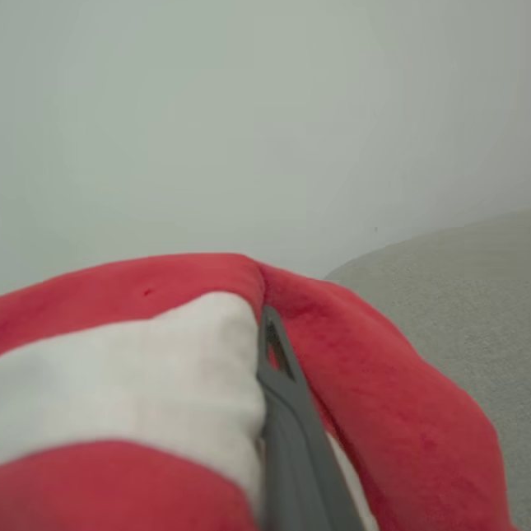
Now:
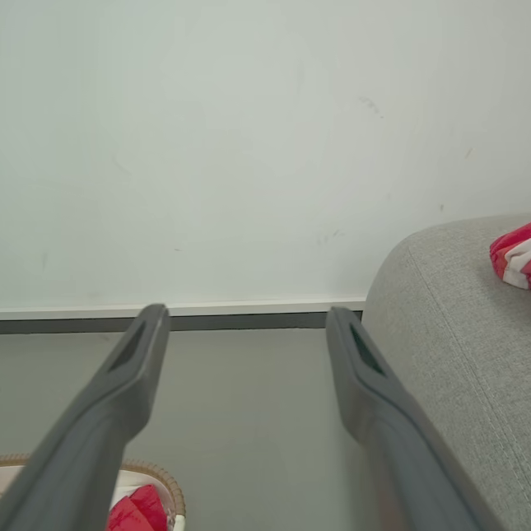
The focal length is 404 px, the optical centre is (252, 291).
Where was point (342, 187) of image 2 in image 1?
[279, 231]
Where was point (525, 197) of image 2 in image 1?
[450, 206]
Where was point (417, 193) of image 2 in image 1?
[349, 222]
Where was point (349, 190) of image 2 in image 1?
[286, 233]
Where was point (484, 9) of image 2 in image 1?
[362, 55]
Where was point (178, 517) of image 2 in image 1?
out of view
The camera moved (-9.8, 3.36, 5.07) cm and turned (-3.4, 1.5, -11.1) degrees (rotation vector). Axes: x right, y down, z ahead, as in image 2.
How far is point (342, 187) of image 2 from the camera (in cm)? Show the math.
Same point in image 1: (279, 231)
Lens distortion: small
Corrected for the turn = (279, 231) rotated by (3.4, -1.5, 11.1) degrees = (282, 212)
Disparity in x = 282 - 342 = -60 px
Pixels from centre = 282 - 252 = 30 px
Depth = (focal length × move right - pixels from centre × move ahead) / disparity = (404 × (-9.8) - 30 × 5.07) / (-60) = (-3959.2 - 152.1) / (-60) = -4111.3 / (-60) = 68.5 cm
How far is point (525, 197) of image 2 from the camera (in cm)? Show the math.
Same point in image 1: (450, 206)
Lens distortion: too large to triangulate
Estimated depth ≈ 66.9 cm
